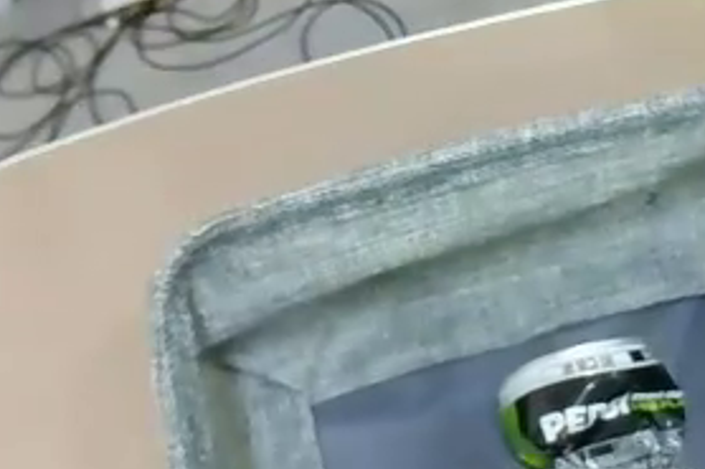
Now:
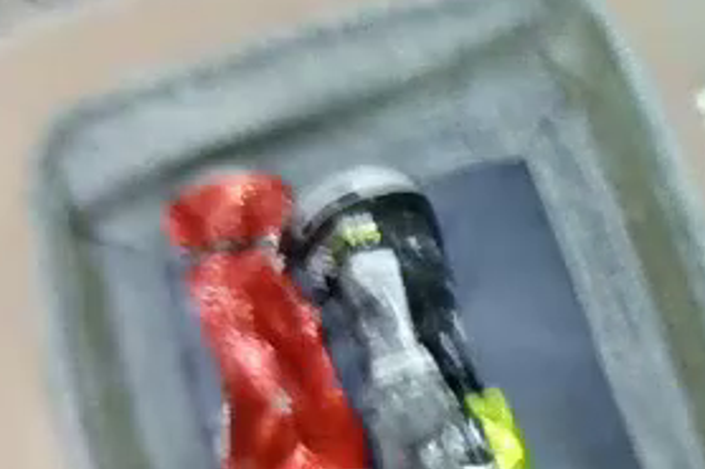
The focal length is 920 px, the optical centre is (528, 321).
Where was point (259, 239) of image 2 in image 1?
moved
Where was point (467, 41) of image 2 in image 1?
[674, 158]
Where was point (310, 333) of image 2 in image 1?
moved
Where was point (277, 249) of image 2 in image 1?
moved
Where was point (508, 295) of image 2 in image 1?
out of view
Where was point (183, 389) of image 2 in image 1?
out of view
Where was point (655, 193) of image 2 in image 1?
out of view
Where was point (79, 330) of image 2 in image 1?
out of view
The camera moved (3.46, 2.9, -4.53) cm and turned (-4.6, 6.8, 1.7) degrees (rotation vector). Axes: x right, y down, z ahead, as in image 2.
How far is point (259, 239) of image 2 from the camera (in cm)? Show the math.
Same point in image 1: it moved, so can't triangulate
Estimated depth ≈ 32.5 cm
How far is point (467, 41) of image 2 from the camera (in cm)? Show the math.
Same point in image 1: (674, 158)
Lens distortion: too large to triangulate
Estimated depth ≈ 34.4 cm
